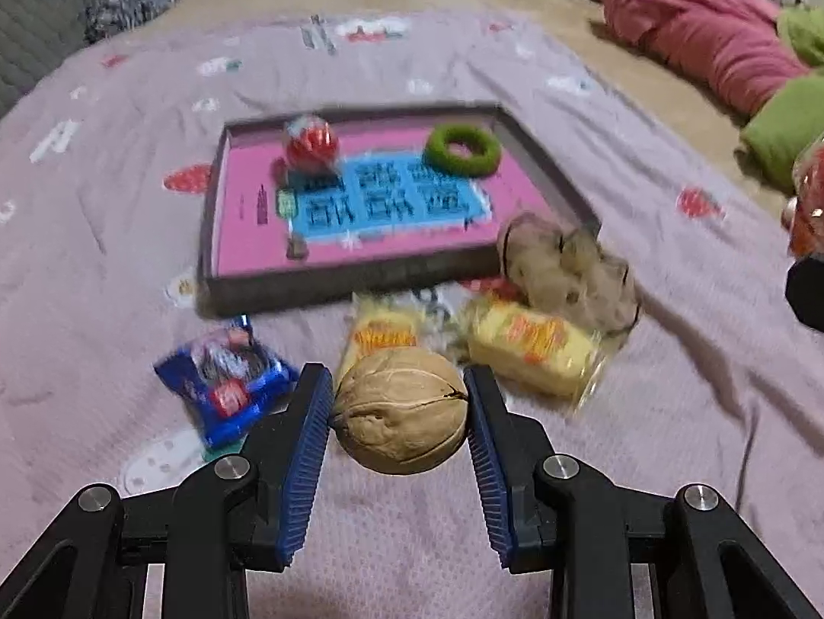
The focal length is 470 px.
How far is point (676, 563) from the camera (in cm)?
5.5
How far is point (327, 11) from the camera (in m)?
0.956
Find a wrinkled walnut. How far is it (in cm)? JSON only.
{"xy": [400, 411], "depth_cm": 10.3}
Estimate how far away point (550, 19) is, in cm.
103.8
